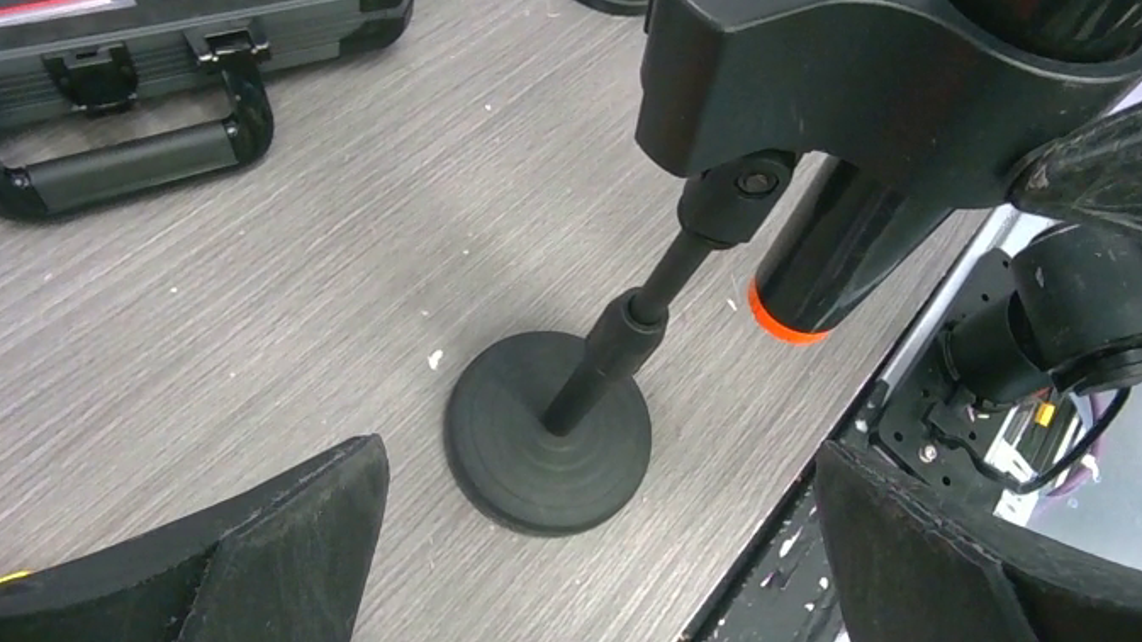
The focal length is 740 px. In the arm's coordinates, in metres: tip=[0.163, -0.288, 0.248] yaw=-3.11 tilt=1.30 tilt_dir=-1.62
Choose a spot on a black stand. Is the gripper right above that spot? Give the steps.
Black stand: pixel (548, 418)
Spot straight below the gripper: (462, 587)
Offset right in the picture: about 0.034 m
Offset up in the picture: about 0.079 m
Picture right, in the arm's axes = (cos(yaw), sin(yaw)) = (cos(-3.11), sin(-3.11)) = (-1.000, -0.032)
Picture up, in the arm's axes = (-sin(yaw), cos(yaw)) = (0.032, -1.000)
Move = offset right * picture right + offset up * picture up = 0.034 * (-1.000, -0.032) + 0.079 * (0.032, -1.000) = (-0.031, -0.080) m
Target = tip + move = (0.163, -0.288) + (-0.031, -0.080) = (0.132, -0.368) m
Distance to move = sqrt((-0.031)^2 + (-0.080)^2) = 0.086 m
Lined up (within 0.02 m)? 0.086 >= 0.02, so no
